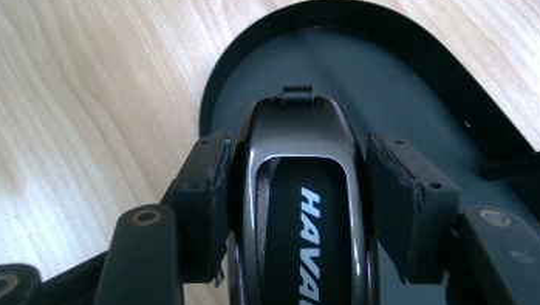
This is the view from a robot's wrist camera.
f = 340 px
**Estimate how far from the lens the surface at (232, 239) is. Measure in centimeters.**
Approximately 9 centimeters

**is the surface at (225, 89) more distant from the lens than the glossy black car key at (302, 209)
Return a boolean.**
True

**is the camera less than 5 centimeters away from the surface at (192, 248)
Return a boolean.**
False

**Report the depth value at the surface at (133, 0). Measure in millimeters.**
Approximately 230 millimeters

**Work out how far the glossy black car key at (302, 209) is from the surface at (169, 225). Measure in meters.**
Approximately 0.04 meters

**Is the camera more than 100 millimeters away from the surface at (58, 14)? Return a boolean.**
True

